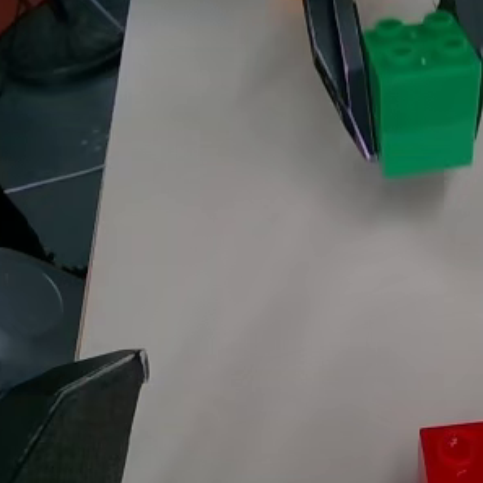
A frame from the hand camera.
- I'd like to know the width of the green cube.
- 32 millimetres.
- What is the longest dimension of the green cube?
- 46 millimetres.
